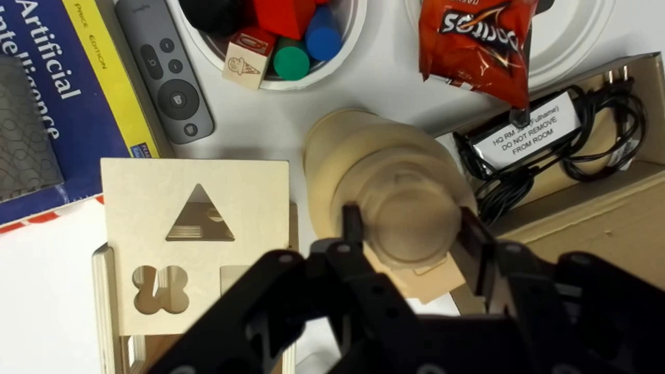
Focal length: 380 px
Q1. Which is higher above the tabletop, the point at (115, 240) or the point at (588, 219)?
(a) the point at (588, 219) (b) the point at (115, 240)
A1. b

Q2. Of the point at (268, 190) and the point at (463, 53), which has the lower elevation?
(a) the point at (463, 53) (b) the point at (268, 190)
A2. a

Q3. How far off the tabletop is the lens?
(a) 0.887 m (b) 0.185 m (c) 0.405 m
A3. c

